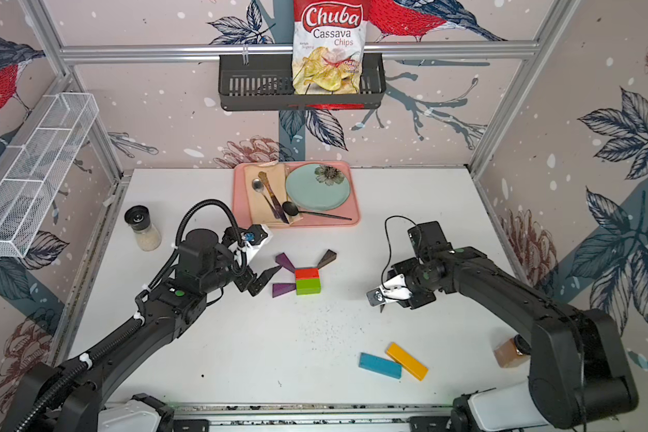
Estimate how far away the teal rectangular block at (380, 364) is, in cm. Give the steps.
Physical span ≈ 9.3 cm
Edge pixels: (359, 359), (400, 370)
Apparent span = √((400 − 359)² + (370 − 359)²) = 42 px
Focal length ≈ 380 px
Distance = focal length × physical span ÷ apparent span = 380 × 9.3 ÷ 42 = 84.1 cm
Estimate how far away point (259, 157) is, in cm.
124.3
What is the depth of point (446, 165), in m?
1.278
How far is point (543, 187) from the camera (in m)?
0.944
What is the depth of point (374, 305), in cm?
78.0
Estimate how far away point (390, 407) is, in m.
0.808
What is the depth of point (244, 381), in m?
0.823
